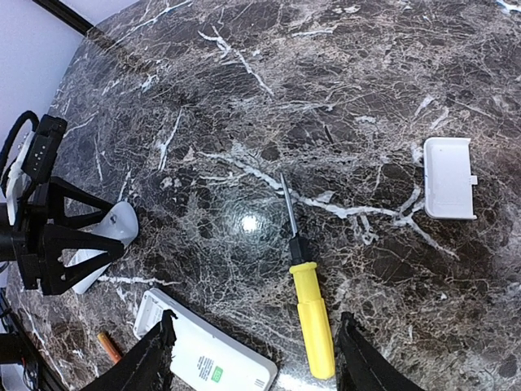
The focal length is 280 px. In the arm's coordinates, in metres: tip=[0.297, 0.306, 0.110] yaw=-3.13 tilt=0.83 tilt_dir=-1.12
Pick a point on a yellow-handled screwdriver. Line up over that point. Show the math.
Yellow-handled screwdriver: at (312, 318)
Spot straight below the gripper: (308, 310)
Error right in the image: about 0.003 m
Error up in the image: about -0.005 m
Image right, in the arm's axes = (cos(yaw), sin(yaw)) = (cos(-3.13), sin(-3.13)) = (-1.000, -0.012)
Image up, in the arm's axes = (-sin(yaw), cos(yaw)) = (0.012, -1.000)
Move = error right * image right + error up * image up = 0.003 * (-1.000, -0.012) + (-0.005) * (0.012, -1.000) = (-0.003, 0.005) m
New position = tip + move = (0.297, 0.306) + (-0.003, 0.005) = (0.294, 0.311) m
Length of the move = sqrt((-0.003)^2 + 0.005^2) = 0.006 m
Lined up before moving (within 0.02 m)? 0.006 < 0.02, so yes
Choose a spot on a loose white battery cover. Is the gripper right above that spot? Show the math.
Loose white battery cover: at (449, 177)
Spot straight below the gripper: (308, 310)
Error right in the image: about 0.102 m
Error up in the image: about 0.078 m
Image right, in the arm's axes = (cos(yaw), sin(yaw)) = (cos(-3.13), sin(-3.13)) = (-1.000, -0.012)
Image up, in the arm's axes = (-sin(yaw), cos(yaw)) = (0.012, -1.000)
Move = error right * image right + error up * image up = 0.102 * (-1.000, -0.012) + 0.078 * (0.012, -1.000) = (-0.101, -0.079) m
New position = tip + move = (0.297, 0.306) + (-0.101, -0.079) = (0.196, 0.227) m
Length of the move = sqrt((-0.101)^2 + (-0.079)^2) = 0.128 m
Lined up (within 0.02 m)? 0.128 >= 0.02, so no
